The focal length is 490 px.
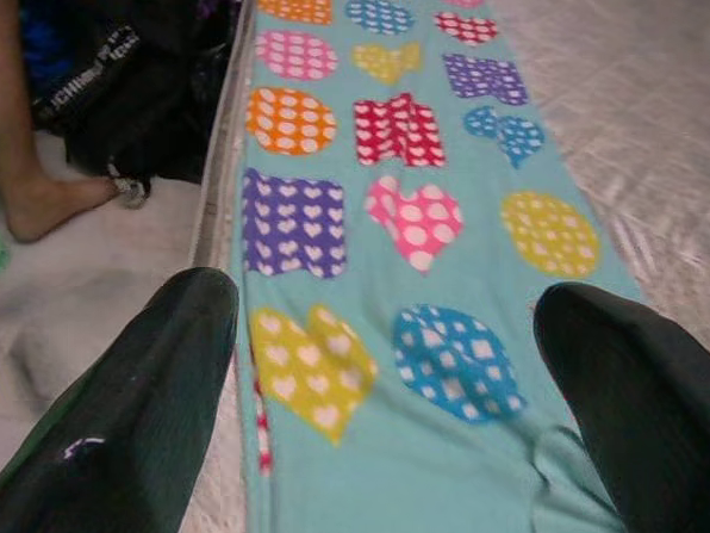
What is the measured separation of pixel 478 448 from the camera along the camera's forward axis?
39.6 centimetres

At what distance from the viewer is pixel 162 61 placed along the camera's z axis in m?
1.002

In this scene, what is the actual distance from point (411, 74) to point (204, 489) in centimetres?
65.0

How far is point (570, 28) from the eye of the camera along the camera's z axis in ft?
3.381

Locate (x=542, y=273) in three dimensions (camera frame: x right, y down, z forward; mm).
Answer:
(210, 8, 541)

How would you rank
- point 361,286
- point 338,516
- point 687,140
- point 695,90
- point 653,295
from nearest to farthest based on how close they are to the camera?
1. point 338,516
2. point 361,286
3. point 653,295
4. point 687,140
5. point 695,90

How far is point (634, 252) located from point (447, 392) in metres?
0.351

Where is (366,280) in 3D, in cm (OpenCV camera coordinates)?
(1.1, 1.4, 48.7)

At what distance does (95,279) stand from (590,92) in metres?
0.971

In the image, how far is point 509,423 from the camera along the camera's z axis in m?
0.412

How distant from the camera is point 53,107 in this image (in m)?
1.049

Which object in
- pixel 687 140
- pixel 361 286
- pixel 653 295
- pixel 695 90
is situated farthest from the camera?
pixel 695 90

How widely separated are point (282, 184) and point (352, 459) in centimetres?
31.3

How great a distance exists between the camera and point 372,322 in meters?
0.457

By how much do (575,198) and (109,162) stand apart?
0.880 m

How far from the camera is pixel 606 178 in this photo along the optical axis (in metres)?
0.698

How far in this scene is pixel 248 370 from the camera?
1.336 feet

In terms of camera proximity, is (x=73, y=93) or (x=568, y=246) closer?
(x=568, y=246)

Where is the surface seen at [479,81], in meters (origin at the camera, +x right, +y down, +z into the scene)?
(0.204, -0.303, 0.795)

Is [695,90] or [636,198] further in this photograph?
[695,90]

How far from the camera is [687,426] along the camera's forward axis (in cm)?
6.1

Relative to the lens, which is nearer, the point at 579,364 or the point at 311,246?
the point at 579,364

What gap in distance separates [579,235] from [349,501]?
16.77 inches
